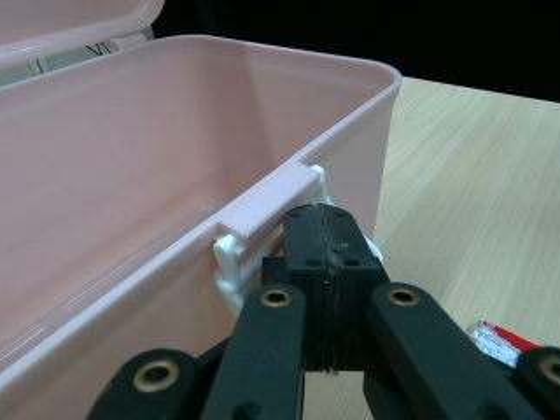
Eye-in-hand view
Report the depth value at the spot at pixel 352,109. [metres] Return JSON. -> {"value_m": 0.193}
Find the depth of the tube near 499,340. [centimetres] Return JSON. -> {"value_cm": 19.0}
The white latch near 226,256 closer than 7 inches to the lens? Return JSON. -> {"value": true}
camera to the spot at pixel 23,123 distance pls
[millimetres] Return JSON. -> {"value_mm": 190}
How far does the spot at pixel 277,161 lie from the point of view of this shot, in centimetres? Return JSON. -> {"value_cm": 25.0}
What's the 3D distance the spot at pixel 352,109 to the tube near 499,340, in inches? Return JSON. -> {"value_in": 5.5}
